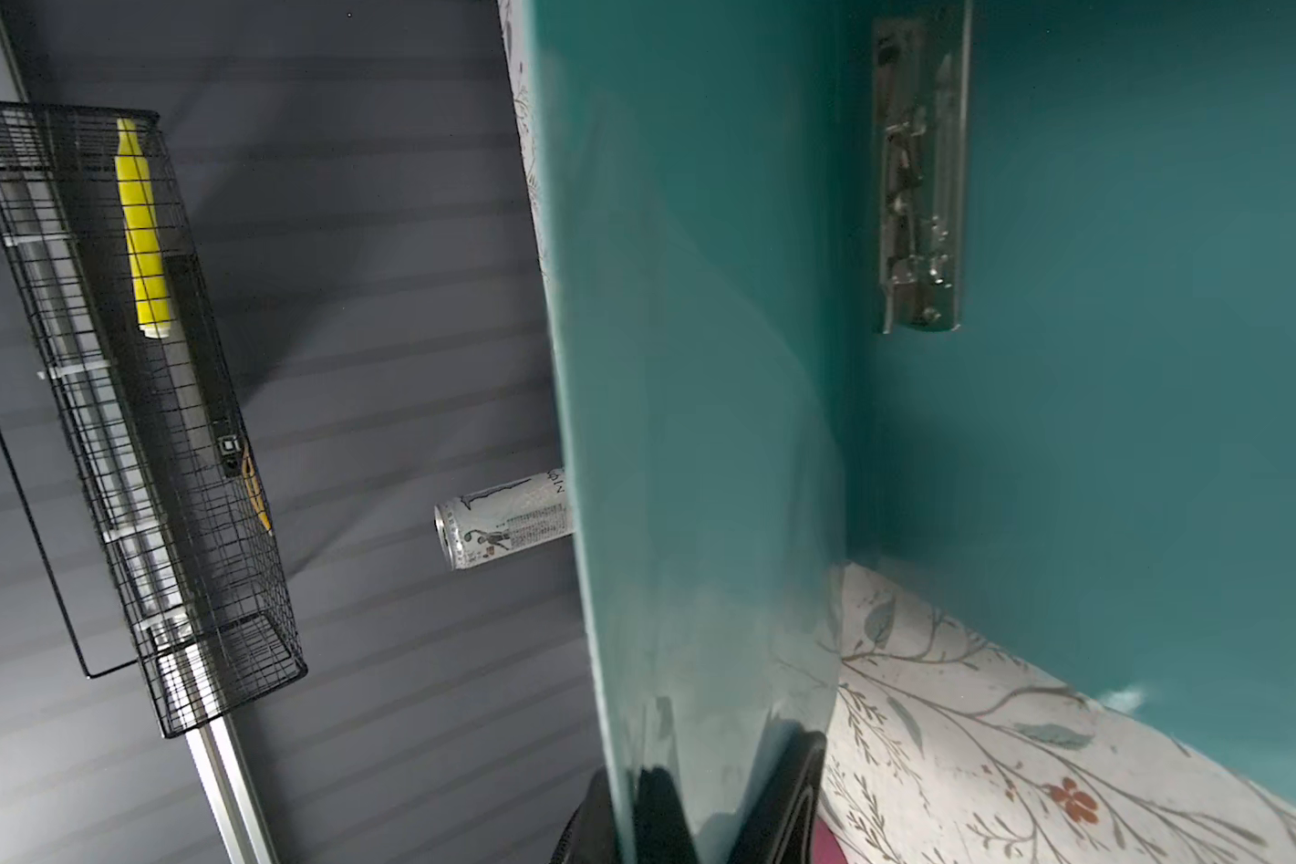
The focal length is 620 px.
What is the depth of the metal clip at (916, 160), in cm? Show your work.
Actual size: about 3.2 cm
Edge pixels: (876, 160), (966, 160)
Apparent size = 966 - 876 = 90 px
Distance from the camera = focal length * actual size / apparent size = 620 * 3.2 / 90 = 22.0 cm
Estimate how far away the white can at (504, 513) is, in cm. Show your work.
Actual size: about 5.4 cm
Edge pixels: (496, 486), (516, 551)
Apparent size = sqrt((516 - 496)^2 + (551 - 486)^2) = 68 px
Distance from the camera = focal length * actual size / apparent size = 620 * 5.4 / 68 = 49.2 cm
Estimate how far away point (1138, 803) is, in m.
0.20
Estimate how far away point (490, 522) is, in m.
0.51
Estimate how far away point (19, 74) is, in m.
0.44
